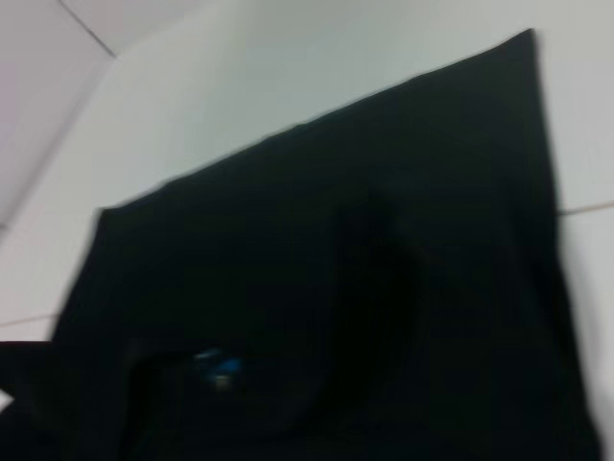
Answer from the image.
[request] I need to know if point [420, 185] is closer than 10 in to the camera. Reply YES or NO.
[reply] NO.
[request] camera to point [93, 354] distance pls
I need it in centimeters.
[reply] 53.4 cm.
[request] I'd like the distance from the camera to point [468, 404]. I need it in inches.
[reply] 12.6 in.
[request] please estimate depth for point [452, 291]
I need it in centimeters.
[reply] 37.0 cm.
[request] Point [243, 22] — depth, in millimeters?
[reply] 824 mm.
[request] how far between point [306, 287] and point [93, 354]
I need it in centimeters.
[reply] 22.9 cm.
